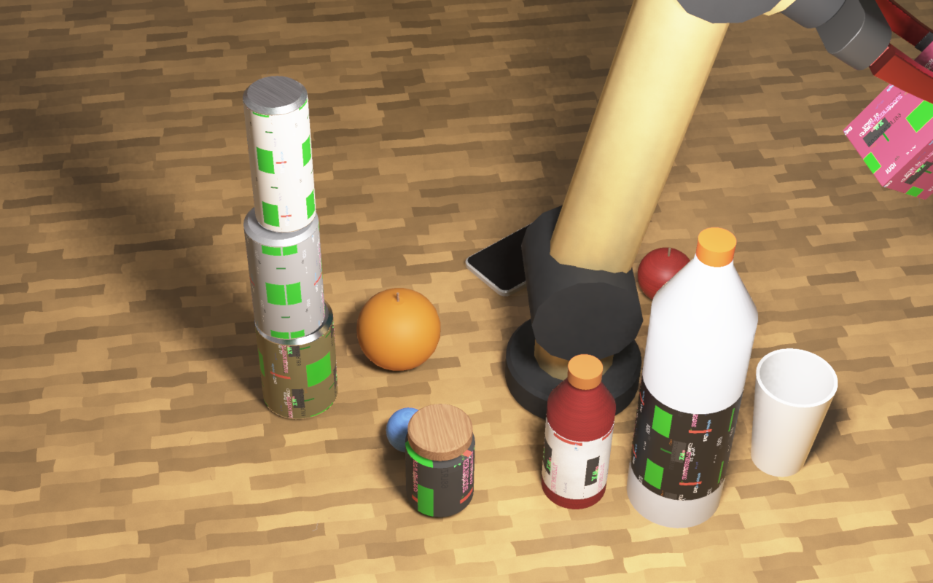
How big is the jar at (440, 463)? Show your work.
Real span ~ 10.5 cm
Opposite edges: (440, 404), (440, 516)
Apparent span = 516 - 404 = 112 px
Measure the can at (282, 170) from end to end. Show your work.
Real span ~ 13.8 cm
Opposite edges: (273, 76), (288, 232)
Apparent span = sqrt((288 - 273)**2 + (232 - 76)**2) = 157 px
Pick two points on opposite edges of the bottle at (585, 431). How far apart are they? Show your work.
Real span ~ 5.9 cm
Opposite edges: (545, 428), (612, 434)
Apparent span = sqrt((612 - 545)**2 + (434 - 428)**2) = 67 px
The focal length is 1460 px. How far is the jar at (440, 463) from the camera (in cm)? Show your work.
Depth = focal length * real span / apparent span = 1460 * 10.5 / 112 = 136.9 cm
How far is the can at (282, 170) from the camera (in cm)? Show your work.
Depth = focal length * real span / apparent span = 1460 * 13.8 / 157 = 128.3 cm
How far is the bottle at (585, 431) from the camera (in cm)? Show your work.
Depth = focal length * real span / apparent span = 1460 * 5.9 / 67 = 128.6 cm
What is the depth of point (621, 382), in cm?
142.3
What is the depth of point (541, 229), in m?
1.384
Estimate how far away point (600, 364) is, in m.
1.269
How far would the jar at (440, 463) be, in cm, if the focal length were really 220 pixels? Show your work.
Depth = focal length * real span / apparent span = 220 * 10.5 / 112 = 20.6 cm
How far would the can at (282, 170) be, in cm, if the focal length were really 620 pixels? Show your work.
Depth = focal length * real span / apparent span = 620 * 13.8 / 157 = 54.5 cm
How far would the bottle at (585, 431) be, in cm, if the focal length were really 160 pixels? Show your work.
Depth = focal length * real span / apparent span = 160 * 5.9 / 67 = 14.1 cm
